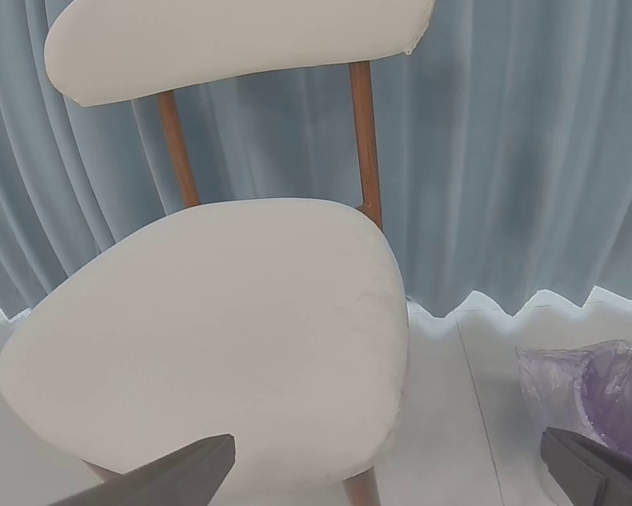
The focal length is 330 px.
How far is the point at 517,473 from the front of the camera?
0.449 m

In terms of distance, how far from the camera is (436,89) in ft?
1.703

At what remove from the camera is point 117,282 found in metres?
0.343

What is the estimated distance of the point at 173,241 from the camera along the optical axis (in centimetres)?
40.3

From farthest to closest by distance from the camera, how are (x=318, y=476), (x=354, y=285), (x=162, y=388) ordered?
(x=354, y=285) → (x=162, y=388) → (x=318, y=476)

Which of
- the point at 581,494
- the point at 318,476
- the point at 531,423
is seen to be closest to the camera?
the point at 581,494

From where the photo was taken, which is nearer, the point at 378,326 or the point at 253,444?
the point at 253,444

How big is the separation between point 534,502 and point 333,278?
21.82 inches

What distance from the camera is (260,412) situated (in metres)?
0.190

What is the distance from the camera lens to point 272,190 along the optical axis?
2.116 feet

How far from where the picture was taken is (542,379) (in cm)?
39.9

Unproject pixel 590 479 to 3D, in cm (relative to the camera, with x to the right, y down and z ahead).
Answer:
(6.6, 5.6, 5.2)

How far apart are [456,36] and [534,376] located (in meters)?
0.559

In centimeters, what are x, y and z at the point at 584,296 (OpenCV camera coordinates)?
(72.3, 11.1, 70.2)

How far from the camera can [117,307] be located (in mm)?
303

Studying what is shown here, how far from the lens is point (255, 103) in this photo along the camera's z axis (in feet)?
1.830

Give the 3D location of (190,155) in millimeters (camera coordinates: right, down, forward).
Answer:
(-248, -190, 632)

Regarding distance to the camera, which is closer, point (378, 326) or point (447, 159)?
point (378, 326)

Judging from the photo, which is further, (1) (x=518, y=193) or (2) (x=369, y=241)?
(1) (x=518, y=193)

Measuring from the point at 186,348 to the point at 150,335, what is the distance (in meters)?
0.043

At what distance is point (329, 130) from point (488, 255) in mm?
488

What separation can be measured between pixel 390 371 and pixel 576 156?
685 millimetres

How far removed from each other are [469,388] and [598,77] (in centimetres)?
72.4
